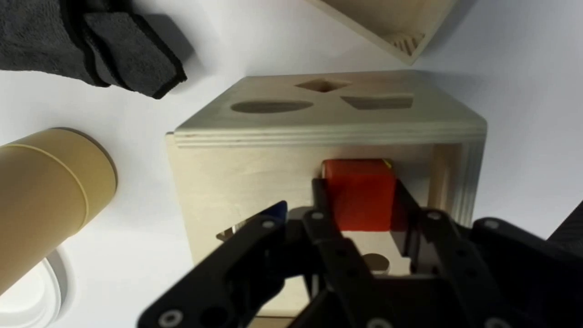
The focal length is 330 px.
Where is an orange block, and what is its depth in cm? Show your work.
Pixel: (360, 200)
Edge pixels: (360, 159), (360, 231)
Span in the image = 231 - 159 = 72 px
Real span ~ 3.5 cm
Depth = focal length * real span / span in the image = 330 * 3.5 / 72 = 16.0 cm
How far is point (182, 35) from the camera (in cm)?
27.3
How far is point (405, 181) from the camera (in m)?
0.182
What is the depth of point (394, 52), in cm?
21.2
